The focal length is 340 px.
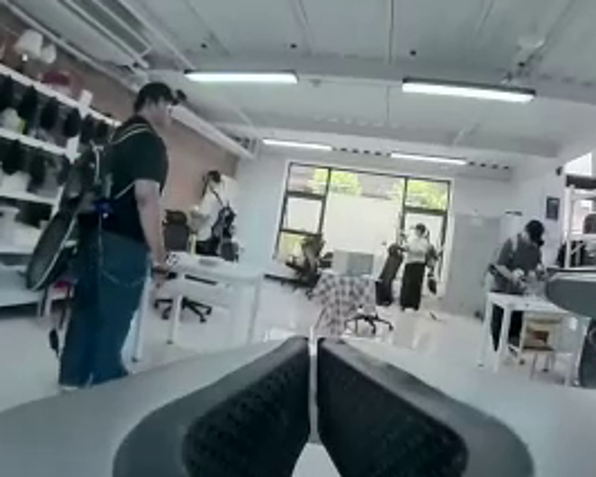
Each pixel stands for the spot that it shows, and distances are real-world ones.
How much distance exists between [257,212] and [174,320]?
2.677 m

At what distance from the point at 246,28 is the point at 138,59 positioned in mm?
1228

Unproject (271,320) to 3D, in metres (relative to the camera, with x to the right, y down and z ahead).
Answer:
(-0.314, 0.963, 4.002)

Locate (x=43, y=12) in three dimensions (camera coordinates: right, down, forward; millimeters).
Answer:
(-2282, -1866, 2169)

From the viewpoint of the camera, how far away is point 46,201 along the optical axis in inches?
94.68

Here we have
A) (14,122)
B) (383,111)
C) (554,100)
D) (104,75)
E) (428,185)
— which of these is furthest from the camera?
(428,185)

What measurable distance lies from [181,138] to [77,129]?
2418 millimetres

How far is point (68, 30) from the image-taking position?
2468 mm

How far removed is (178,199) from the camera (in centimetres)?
513.4

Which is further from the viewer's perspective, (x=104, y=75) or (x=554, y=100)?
(x=104, y=75)

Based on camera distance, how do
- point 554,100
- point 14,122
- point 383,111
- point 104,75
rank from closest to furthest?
point 14,122
point 554,100
point 104,75
point 383,111

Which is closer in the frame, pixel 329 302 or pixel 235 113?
pixel 329 302

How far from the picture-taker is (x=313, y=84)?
3.713 meters

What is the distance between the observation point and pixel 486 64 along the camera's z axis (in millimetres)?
2615

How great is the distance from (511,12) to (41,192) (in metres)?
3.879

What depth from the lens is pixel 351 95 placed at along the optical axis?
387.0 cm

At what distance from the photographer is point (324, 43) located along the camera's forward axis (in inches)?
110.84

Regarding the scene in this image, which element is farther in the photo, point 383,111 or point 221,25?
point 383,111

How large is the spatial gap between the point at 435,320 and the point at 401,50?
3.871 m

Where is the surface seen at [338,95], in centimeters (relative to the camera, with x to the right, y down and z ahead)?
(50.1, -176.5, 393.1)

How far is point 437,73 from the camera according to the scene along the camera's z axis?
2825 mm

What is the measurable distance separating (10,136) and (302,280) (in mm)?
4202

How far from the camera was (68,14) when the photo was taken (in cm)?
218.5
